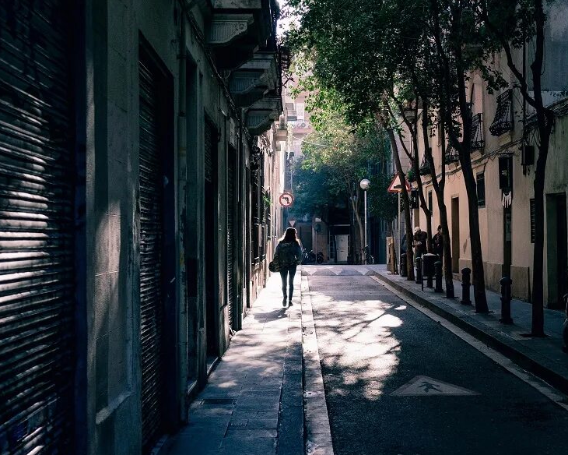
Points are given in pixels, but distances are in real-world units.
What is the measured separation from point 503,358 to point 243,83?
6080mm

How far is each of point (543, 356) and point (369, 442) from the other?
4236 millimetres

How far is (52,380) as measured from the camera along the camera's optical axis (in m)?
3.46

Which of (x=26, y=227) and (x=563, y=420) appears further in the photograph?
(x=563, y=420)

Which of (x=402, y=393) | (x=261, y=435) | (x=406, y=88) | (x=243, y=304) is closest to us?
(x=261, y=435)

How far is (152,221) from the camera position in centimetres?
605

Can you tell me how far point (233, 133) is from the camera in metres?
12.7

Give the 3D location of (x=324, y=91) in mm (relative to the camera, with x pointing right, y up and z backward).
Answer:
(1278, 4326, -23140)

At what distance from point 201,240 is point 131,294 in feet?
10.4

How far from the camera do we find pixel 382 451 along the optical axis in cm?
590

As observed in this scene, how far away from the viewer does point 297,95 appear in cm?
2456

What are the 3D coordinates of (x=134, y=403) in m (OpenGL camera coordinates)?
(-0.99, -1.16, -4.81)

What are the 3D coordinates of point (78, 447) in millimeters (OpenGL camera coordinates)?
(-1034, -1105, -3645)

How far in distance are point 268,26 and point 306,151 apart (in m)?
39.4

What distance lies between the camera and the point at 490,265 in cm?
2072

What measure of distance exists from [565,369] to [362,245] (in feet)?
143

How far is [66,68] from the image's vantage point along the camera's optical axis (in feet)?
12.1

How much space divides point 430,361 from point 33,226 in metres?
7.83

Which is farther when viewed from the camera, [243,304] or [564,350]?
[243,304]

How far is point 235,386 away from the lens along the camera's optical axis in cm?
831

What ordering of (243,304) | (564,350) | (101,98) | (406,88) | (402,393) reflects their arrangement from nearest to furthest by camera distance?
(101,98) < (402,393) < (564,350) < (243,304) < (406,88)

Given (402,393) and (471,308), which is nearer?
(402,393)

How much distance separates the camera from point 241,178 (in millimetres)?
13941
